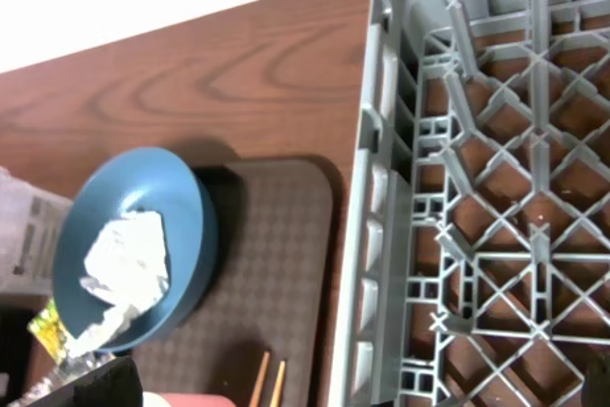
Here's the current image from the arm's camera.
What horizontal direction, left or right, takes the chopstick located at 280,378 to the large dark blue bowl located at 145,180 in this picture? left
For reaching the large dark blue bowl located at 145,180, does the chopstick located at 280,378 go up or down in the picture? up
